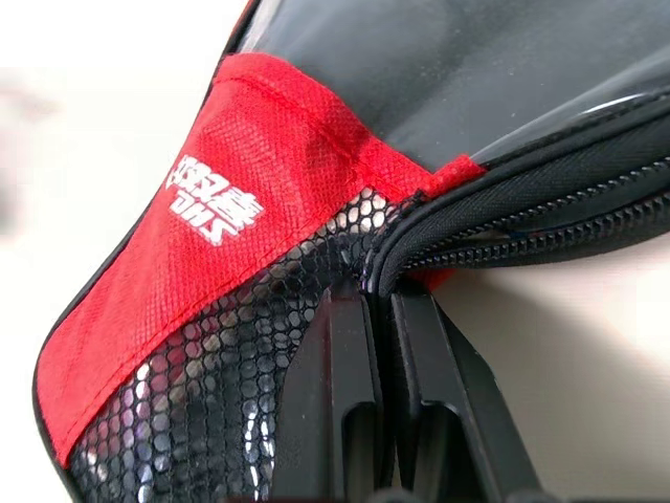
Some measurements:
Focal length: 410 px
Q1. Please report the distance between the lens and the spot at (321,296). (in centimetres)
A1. The depth is 9.4 centimetres.

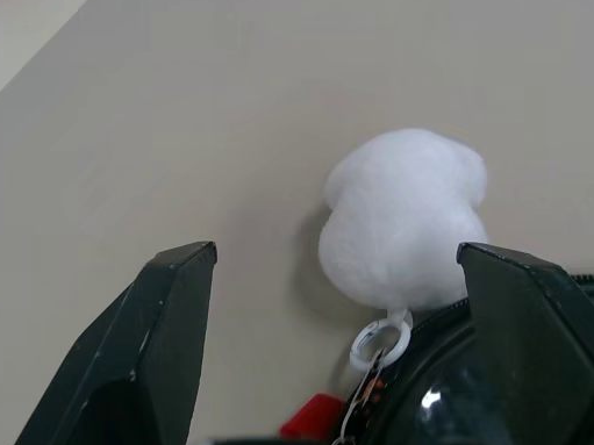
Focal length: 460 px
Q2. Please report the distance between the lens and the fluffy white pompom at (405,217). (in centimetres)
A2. The depth is 14.0 centimetres.

